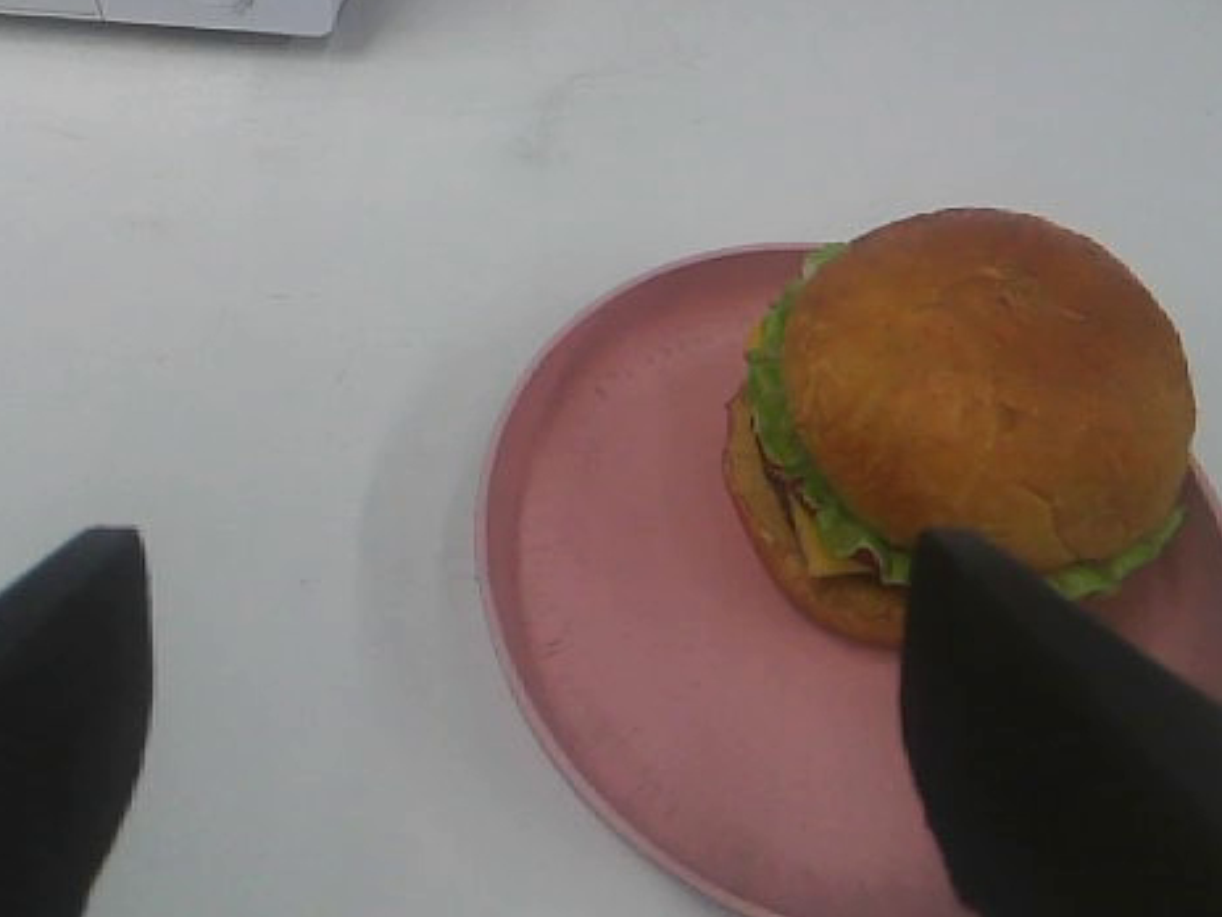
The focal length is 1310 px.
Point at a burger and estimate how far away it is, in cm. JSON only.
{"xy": [981, 391], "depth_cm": 31.0}
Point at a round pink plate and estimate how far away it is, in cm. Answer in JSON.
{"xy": [612, 567], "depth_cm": 38.8}
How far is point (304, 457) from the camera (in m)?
0.41
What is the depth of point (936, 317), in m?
0.32
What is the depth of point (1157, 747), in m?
0.08
